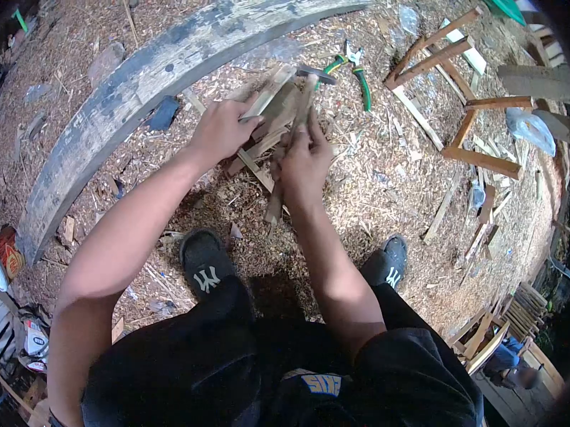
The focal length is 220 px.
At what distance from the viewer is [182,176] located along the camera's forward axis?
246mm

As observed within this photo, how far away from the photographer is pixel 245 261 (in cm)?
48.1

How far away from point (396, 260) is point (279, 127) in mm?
419

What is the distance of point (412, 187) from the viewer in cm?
47.1

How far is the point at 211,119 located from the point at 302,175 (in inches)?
6.04

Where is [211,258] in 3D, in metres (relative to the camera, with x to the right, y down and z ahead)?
(-0.158, 0.098, 0.448)

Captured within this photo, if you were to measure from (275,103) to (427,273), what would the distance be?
2.189ft

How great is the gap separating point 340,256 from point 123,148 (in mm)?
452

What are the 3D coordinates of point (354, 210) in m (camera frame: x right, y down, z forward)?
(0.154, -0.008, 0.468)

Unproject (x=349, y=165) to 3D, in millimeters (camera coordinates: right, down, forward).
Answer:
(132, -100, 430)

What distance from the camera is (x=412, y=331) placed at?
26.3 centimetres

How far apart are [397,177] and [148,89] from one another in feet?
1.751

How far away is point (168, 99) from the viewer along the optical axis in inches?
12.27

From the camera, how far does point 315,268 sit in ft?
1.017

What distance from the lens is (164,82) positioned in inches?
10.70

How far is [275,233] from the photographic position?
1.530 ft

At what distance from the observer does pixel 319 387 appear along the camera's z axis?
0.186 m

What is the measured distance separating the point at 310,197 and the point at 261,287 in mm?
309
